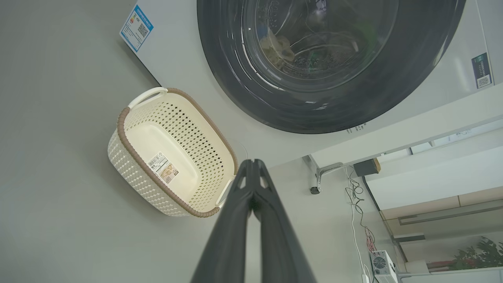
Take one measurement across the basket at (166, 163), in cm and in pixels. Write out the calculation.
Actual size ≈ 23.8 cm
Opposite edges: (137, 191), (211, 122)
Size in pixels = √((211 − 137)² + (191 − 122)²) = 101 px
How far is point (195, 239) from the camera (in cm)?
50.7
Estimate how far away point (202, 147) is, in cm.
55.6
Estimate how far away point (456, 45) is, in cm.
31.9
